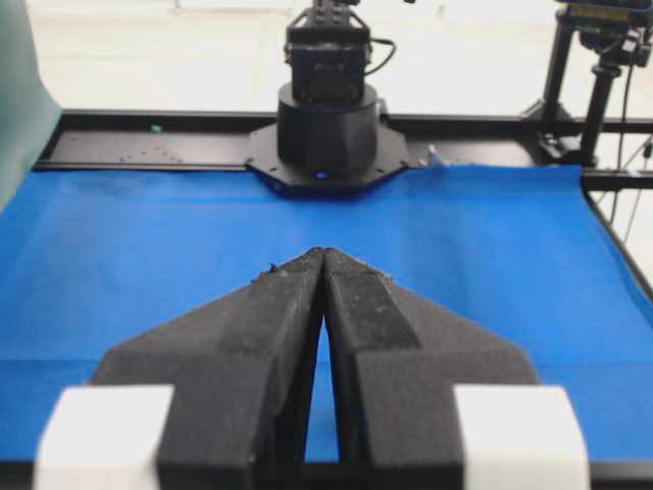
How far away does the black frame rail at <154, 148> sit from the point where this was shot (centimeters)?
approximately 87.6cm
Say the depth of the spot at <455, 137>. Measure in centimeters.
approximately 90.8cm
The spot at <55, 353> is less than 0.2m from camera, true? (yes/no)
no
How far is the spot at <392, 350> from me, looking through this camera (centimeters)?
approximately 9.4cm
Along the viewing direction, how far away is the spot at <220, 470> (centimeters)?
approximately 7.0cm
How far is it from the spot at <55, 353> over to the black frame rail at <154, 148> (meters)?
approximately 0.395m
